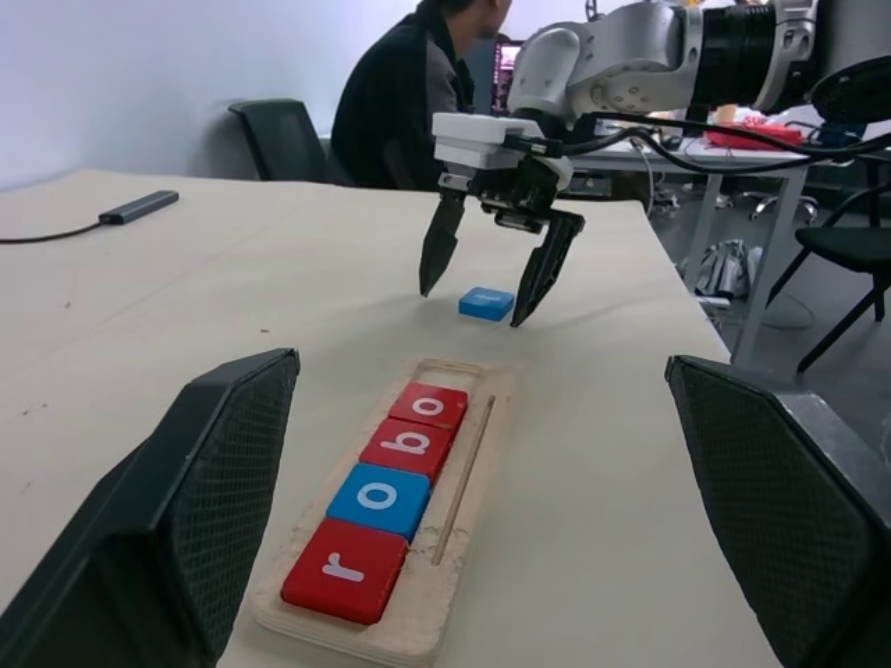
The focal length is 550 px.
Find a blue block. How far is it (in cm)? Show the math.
Pixel: (379, 497)
Edges: (341, 486), (423, 510)
Size in the image = √((423 − 341)² + (510 − 486)²) = 85 px
Real size ≈ 3.5 cm
Depth = focal length × real size / size in the image = 550 × 3.5 / 85 = 22.6 cm
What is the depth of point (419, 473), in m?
0.234
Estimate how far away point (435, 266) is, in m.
0.407
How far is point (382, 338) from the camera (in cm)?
38.2
